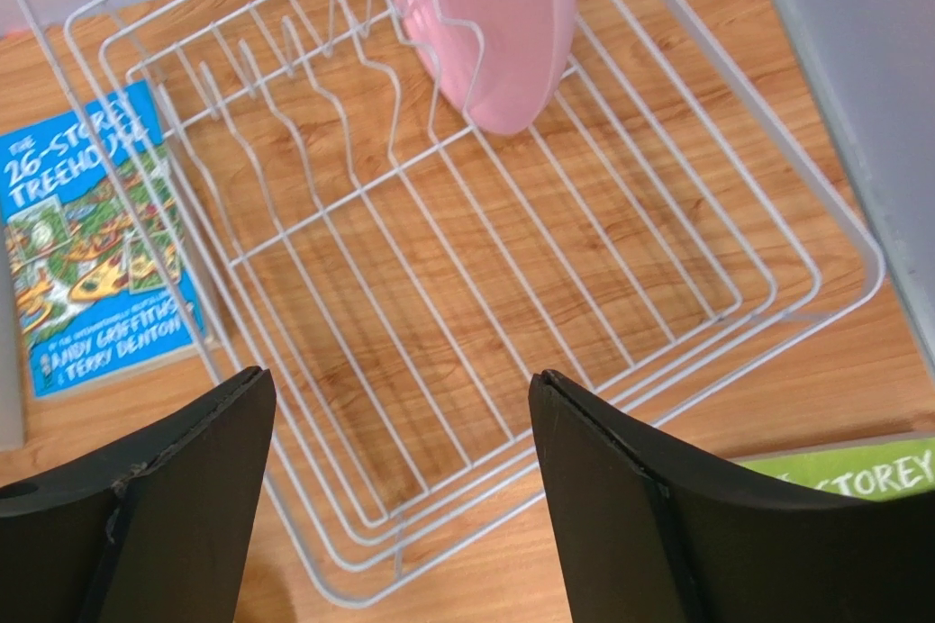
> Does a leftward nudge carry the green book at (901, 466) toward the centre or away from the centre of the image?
toward the centre
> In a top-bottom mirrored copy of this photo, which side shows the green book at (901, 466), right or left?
right
